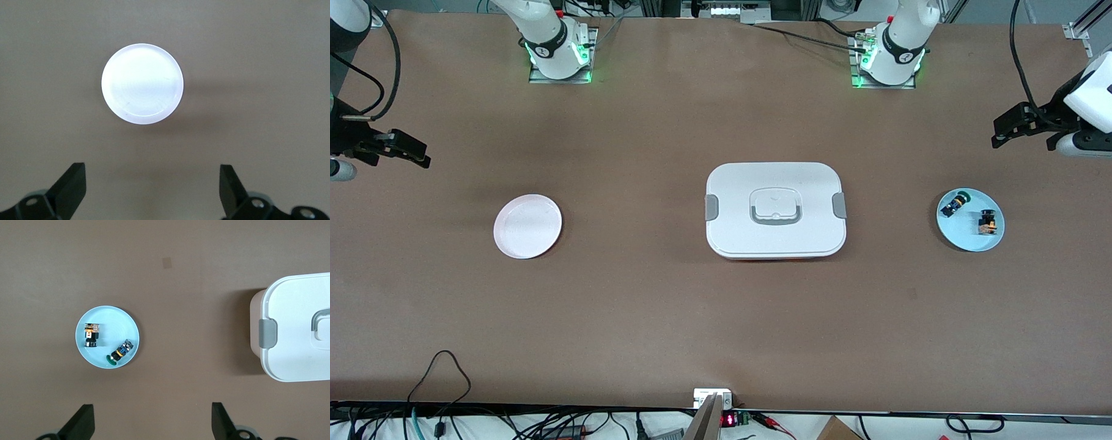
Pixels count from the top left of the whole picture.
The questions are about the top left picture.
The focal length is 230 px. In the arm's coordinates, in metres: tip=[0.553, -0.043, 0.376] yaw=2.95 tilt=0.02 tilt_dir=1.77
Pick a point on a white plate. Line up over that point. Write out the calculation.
White plate: at (143, 83)
Going straight down, the gripper lands at: (162, 89)
Error right in the picture ≈ -0.044 m
Error up in the picture ≈ 0.015 m
Picture right, in the arm's axes = (cos(yaw), sin(yaw)) = (cos(2.95), sin(2.95)) = (-0.982, 0.190)
Picture up, in the arm's axes = (-sin(yaw), cos(yaw)) = (-0.190, -0.982)
Move = error right × picture right + error up × picture up = -0.044 × (-0.982, 0.190) + 0.015 × (-0.190, -0.982) = (0.040, -0.023) m
Goal = tip + move = (0.553, -0.043) + (0.040, -0.023) = (0.593, -0.066) m
Length of the move = √(0.040² + (-0.023)²) = 0.046 m
Already lined up (within 0.02 m)? 0.046 ≥ 0.02, so no
